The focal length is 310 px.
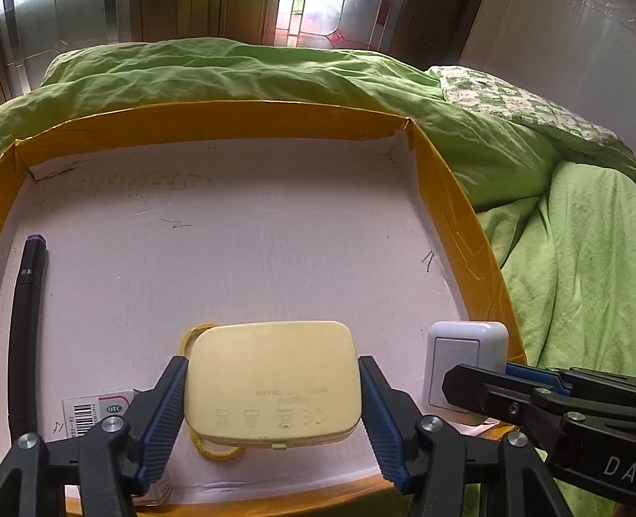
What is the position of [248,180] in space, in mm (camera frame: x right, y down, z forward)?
(-45, -53, 202)

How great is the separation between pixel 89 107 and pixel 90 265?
0.14 meters

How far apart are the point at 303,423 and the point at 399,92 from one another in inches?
10.21

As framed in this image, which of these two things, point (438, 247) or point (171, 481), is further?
point (438, 247)

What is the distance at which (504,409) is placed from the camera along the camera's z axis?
0.10 metres

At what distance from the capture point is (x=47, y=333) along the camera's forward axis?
11.8 centimetres

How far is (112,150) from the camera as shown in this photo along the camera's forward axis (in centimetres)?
18.1

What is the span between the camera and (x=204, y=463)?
114 millimetres

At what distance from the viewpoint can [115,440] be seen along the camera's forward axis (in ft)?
0.18

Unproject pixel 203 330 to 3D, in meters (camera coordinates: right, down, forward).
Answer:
(-0.057, 0.036, 0.147)

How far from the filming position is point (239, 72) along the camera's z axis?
0.693 feet

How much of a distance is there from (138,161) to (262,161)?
90 millimetres

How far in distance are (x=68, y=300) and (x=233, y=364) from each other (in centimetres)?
11.4

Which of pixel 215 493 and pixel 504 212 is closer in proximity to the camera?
pixel 215 493

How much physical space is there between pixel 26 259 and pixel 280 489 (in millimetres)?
187

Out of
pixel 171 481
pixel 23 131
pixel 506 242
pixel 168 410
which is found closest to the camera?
pixel 168 410

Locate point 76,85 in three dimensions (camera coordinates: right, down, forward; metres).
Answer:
(-0.188, -0.149, 0.169)

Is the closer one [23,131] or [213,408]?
[213,408]

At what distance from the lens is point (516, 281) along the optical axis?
218 mm

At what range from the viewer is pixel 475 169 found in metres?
0.25

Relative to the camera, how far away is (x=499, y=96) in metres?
0.31

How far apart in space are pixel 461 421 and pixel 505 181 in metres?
0.23

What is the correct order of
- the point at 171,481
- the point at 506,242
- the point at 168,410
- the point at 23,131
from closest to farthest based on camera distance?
1. the point at 168,410
2. the point at 171,481
3. the point at 23,131
4. the point at 506,242
